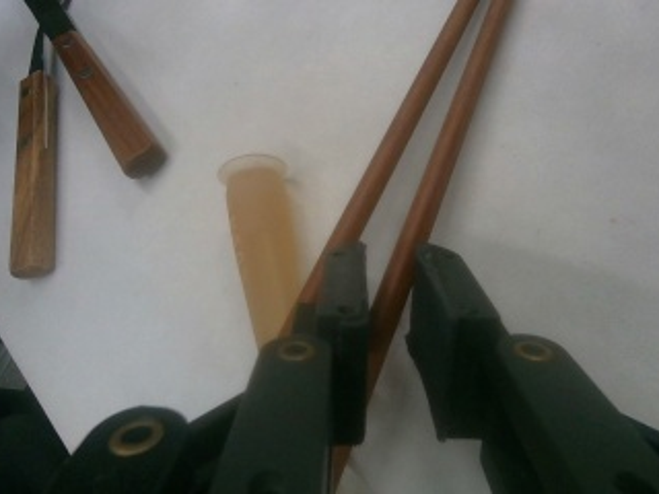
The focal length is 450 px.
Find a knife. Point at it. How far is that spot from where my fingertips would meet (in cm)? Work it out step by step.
Where the fingertips would meet: pixel (382, 273), depth ≈ 11.2 cm
Knife: pixel (136, 149), depth ≈ 16.4 cm
Ahead = object depth − fingertip depth = 16.4 − 11.2 = 5.2 cm
Right of the fingertips ≈ -8.6 cm
Down from the fingertips ≈ -4.2 cm
Straight-line distance = √(ahead² + right² + down²) = √(5.2² + (-8.6)² + (-4.2)²) = 10.9 cm
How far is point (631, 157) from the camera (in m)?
0.103
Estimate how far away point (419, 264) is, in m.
0.087
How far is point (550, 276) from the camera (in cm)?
10.5
